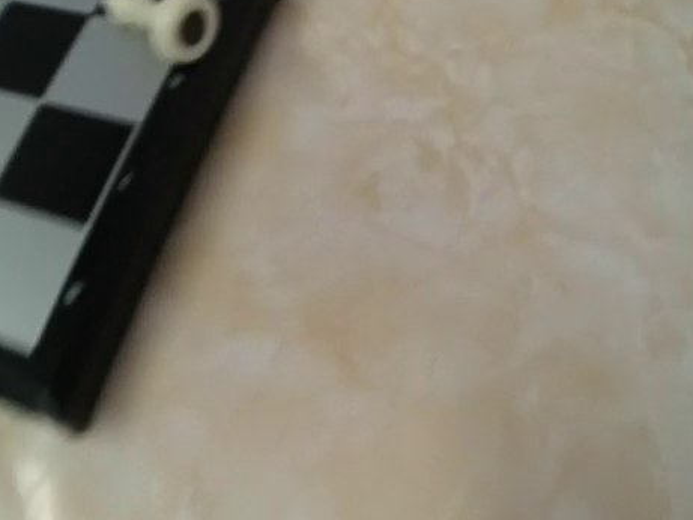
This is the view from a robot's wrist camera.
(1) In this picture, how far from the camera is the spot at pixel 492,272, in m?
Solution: ~0.192 m.
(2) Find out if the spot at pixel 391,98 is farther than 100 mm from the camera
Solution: Yes.
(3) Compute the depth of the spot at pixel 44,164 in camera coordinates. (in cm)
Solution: ~19.5 cm.
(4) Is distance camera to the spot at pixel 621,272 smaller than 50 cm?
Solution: Yes.
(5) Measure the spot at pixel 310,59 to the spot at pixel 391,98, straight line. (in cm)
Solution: ~2.8 cm.
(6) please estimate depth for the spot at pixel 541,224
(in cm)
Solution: ~19.6 cm.
